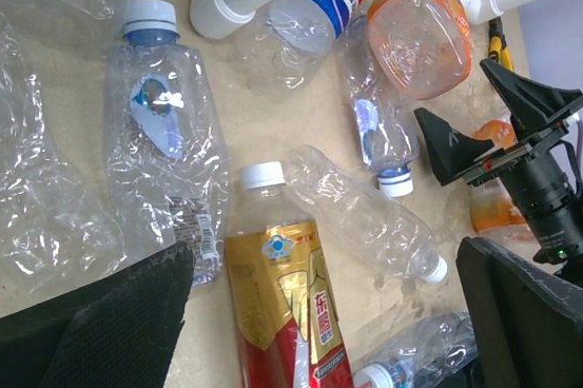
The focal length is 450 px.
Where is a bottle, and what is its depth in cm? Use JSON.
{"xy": [296, 369], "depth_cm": 28.9}
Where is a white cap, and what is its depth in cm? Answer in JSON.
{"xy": [374, 387], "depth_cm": 36.8}
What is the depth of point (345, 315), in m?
0.407
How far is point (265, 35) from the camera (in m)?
0.324
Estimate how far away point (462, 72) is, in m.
0.398
